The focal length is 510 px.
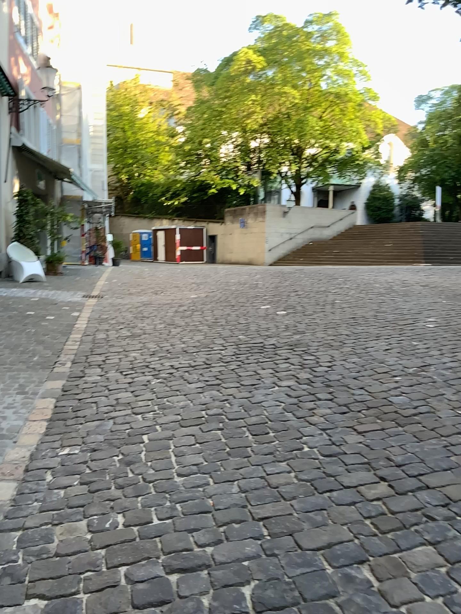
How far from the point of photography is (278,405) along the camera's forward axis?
12.3ft

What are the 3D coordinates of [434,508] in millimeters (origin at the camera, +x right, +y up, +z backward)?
(956, -972, -2377)

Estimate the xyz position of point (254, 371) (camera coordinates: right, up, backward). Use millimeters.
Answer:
(224, -642, -4570)

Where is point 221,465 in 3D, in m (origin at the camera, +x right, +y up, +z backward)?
(-0.05, -0.92, -2.84)

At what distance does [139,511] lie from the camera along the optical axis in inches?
94.1

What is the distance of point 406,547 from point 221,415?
1.69 m

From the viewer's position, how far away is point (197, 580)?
1.92 m

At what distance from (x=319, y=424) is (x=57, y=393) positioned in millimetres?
2105

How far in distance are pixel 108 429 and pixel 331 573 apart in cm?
186

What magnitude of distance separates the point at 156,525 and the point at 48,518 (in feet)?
1.70

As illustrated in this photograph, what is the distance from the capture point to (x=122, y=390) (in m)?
4.14

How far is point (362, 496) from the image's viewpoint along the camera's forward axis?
2.49 meters

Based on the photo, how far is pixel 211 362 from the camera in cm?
489

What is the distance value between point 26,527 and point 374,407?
241 centimetres

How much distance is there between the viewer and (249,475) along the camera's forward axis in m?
2.73

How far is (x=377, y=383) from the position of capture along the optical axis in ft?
13.7

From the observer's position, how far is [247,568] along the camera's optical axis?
78.0 inches
